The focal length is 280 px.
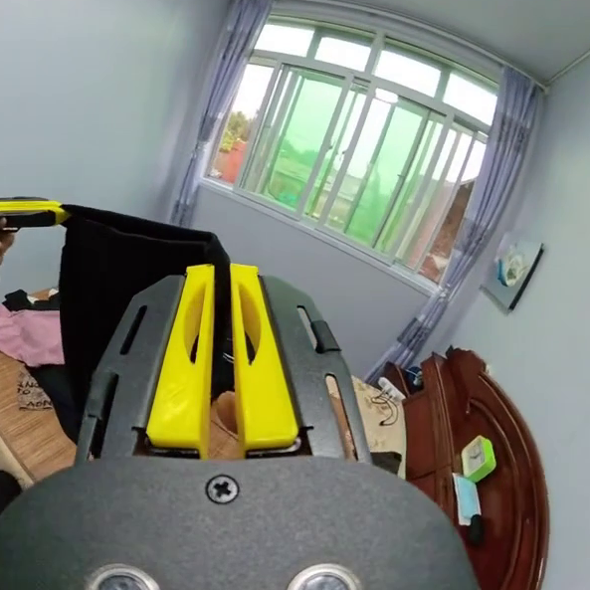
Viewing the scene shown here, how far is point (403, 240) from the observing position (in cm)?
282.9

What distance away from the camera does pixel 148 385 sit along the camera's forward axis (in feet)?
0.216

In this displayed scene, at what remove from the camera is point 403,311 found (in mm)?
2856

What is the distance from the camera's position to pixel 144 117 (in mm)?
2101

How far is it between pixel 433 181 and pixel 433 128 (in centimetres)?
54.0

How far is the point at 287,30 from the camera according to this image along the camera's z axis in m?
2.344

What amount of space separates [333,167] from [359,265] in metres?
1.074

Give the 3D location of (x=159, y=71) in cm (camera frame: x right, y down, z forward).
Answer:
(-120.3, -220.7, 192.9)

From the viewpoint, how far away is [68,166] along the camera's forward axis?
1.568m

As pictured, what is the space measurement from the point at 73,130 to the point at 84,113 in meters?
0.198

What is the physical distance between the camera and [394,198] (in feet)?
8.955

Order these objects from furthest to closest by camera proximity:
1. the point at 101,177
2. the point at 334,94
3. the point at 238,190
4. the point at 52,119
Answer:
1. the point at 238,190
2. the point at 334,94
3. the point at 101,177
4. the point at 52,119

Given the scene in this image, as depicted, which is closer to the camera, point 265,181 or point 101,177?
point 101,177

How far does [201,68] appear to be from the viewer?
2444mm

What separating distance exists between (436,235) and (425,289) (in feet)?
1.786

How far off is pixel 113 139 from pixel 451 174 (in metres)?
3.272

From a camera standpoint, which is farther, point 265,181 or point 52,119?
point 265,181

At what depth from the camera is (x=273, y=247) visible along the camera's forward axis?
10.274 ft

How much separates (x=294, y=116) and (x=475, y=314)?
270.0 centimetres

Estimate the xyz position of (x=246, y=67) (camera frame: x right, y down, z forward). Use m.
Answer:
(-0.427, -2.658, 2.546)

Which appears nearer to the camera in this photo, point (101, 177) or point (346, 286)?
point (101, 177)

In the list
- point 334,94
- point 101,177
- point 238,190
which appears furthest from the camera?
point 238,190

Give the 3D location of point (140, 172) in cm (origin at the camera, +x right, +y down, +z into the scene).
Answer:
(-163.8, -134.9, 250.7)
